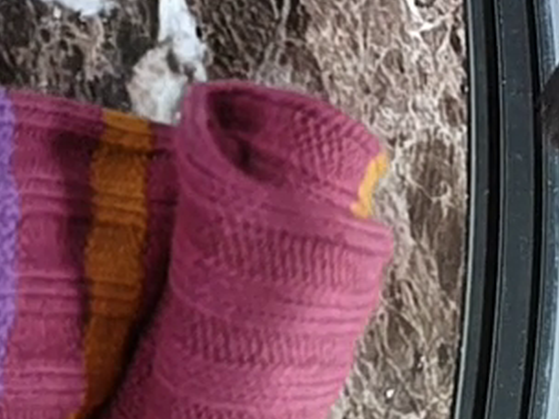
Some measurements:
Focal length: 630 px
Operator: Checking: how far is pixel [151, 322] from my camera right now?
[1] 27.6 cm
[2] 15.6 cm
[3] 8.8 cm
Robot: [3] 8.8 cm
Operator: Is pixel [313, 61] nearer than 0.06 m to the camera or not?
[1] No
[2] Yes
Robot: [1] No
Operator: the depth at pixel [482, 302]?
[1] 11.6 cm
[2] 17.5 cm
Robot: [2] 17.5 cm
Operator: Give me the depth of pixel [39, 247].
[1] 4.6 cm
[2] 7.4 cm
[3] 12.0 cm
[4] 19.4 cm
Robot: [2] 7.4 cm
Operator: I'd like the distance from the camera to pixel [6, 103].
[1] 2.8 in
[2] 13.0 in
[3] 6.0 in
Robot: [1] 2.8 in
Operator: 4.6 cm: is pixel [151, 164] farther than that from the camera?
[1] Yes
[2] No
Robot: [1] Yes
